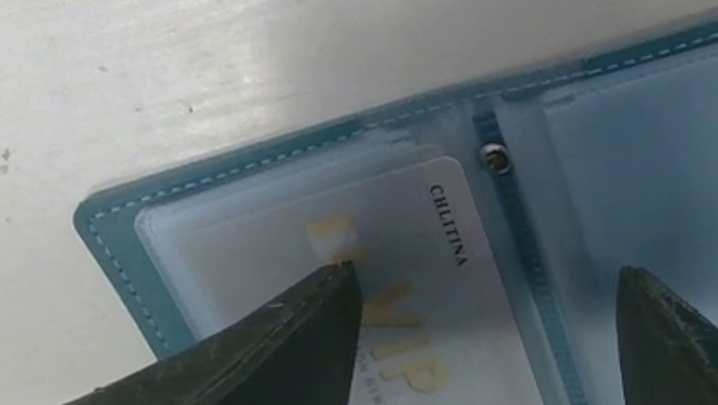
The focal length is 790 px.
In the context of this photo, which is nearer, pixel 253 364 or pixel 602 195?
pixel 253 364

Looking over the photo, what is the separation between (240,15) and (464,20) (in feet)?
0.126

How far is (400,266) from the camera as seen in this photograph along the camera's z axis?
14.9 centimetres

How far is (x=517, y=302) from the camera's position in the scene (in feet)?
0.499

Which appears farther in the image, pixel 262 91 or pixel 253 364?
pixel 262 91

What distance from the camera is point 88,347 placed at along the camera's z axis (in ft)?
0.594

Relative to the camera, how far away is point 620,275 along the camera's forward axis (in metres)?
0.135

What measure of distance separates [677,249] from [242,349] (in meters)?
0.085

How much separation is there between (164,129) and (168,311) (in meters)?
0.039

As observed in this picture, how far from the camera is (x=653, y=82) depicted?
12.8cm

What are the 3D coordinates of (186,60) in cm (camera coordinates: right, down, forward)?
(-2.9, -2.5, 14.7)

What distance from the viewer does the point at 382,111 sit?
0.146 meters

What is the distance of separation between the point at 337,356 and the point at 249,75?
52 mm

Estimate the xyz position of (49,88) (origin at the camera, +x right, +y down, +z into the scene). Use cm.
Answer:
(-5.3, -2.0, 15.2)

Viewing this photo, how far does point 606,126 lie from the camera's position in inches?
5.21

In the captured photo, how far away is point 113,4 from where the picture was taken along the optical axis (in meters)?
0.143

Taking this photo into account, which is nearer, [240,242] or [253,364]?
[253,364]

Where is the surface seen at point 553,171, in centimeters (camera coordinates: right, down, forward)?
(3.5, -0.6, 13.7)

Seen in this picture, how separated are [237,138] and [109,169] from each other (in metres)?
0.025

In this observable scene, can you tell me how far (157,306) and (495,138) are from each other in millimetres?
78

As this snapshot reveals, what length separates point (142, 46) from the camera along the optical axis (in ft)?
0.481
